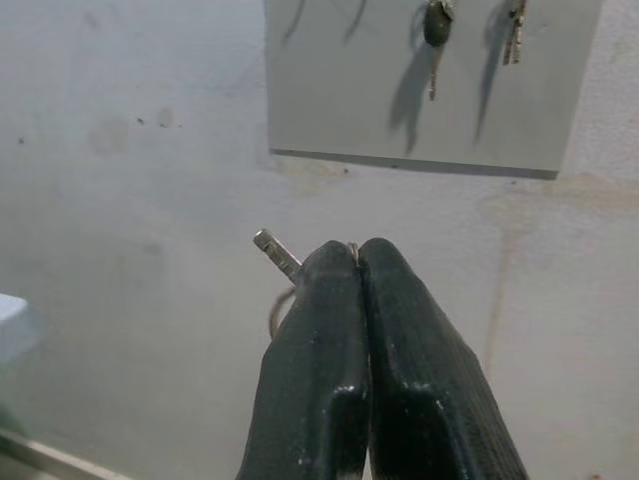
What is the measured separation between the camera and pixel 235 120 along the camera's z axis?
0.458m

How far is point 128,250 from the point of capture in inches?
23.80

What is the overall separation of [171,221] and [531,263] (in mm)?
441

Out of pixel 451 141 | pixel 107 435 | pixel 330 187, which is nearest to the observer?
pixel 451 141

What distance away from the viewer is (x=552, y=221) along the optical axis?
1.238 ft

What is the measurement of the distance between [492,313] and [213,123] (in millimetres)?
377

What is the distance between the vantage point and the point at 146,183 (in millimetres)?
544

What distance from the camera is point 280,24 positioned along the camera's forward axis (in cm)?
39.8

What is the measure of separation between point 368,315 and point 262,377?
0.069 feet

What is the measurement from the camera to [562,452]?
18.34 inches

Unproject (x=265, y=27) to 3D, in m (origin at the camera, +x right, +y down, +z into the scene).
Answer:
(-0.054, -0.211, 0.405)

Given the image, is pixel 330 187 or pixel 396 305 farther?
pixel 330 187

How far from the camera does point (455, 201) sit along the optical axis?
0.401 meters

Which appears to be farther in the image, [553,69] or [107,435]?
[107,435]

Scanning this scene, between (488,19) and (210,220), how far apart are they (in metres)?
0.375

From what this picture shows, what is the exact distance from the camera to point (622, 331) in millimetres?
393

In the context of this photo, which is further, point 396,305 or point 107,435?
point 107,435

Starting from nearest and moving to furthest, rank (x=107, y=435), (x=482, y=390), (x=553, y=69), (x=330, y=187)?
1. (x=482, y=390)
2. (x=553, y=69)
3. (x=330, y=187)
4. (x=107, y=435)

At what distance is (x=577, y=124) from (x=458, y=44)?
0.120 m

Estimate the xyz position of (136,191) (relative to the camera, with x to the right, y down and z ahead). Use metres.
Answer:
(-0.251, -0.064, 0.556)

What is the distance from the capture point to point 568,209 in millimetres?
369

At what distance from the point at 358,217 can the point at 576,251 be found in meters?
0.212

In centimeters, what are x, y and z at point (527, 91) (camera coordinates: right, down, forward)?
(17.6, -12.4, 34.0)
